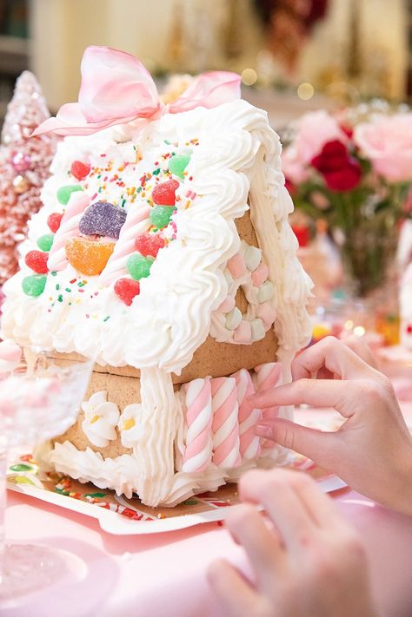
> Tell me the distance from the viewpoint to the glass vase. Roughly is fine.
Roughly 149 cm.
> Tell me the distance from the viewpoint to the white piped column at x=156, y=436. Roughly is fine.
Roughly 79 cm.
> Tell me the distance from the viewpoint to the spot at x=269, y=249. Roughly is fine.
Roughly 85 cm.
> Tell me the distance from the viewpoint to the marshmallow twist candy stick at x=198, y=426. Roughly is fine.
Roughly 80 cm.
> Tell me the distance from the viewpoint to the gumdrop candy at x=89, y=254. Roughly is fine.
Roughly 83 cm.
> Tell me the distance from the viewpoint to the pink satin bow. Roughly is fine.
Roughly 86 cm.
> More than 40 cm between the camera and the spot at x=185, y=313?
Yes.
